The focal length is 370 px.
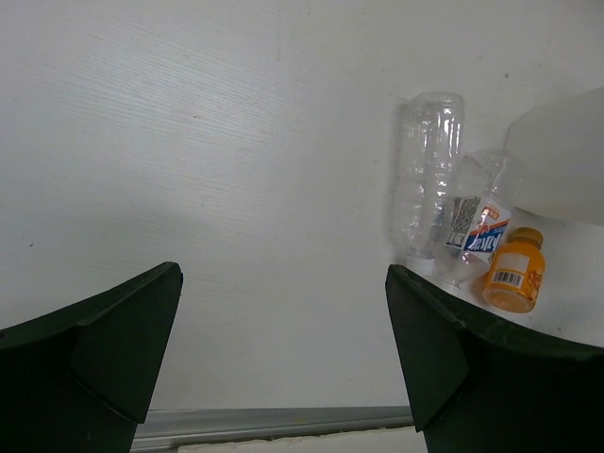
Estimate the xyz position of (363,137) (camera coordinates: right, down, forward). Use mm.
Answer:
(81, -109, 434)

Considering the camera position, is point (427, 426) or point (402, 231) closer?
point (427, 426)

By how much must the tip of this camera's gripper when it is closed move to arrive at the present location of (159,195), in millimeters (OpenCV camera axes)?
(-123, -49, 202)

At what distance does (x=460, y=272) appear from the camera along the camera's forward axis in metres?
0.45

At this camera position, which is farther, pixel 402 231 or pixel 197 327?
pixel 402 231

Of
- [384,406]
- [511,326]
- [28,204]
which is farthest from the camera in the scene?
[384,406]

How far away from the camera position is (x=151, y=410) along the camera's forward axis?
36.9 centimetres

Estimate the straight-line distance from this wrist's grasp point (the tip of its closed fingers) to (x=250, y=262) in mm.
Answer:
249

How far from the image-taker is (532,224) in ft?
1.87

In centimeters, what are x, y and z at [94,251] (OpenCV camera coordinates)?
(-18.2, 1.9, 33.4)

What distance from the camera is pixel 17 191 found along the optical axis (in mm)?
307

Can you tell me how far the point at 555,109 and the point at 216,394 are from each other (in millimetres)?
548

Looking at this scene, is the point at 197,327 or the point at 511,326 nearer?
the point at 511,326

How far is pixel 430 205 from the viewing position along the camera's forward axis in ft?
1.41

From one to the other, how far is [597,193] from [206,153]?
0.44 meters

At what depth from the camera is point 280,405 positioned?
0.43 metres

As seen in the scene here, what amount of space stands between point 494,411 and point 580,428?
1.7cm

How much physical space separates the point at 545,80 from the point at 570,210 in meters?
0.22

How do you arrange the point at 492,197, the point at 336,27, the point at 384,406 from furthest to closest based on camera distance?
1. the point at 384,406
2. the point at 492,197
3. the point at 336,27

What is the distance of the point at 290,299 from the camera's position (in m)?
0.42

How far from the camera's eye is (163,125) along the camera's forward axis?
347 millimetres

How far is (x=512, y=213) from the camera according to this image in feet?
1.82

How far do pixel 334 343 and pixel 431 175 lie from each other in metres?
0.23

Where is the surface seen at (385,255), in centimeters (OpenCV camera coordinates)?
(11.3, 3.1, 46.4)

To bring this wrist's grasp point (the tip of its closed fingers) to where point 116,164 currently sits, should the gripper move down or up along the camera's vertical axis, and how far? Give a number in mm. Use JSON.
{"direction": "up", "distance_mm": 76}

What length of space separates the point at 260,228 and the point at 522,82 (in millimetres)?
447

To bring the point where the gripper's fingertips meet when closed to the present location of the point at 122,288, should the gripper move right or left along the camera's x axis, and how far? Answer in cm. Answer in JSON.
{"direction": "left", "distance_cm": 4.8}
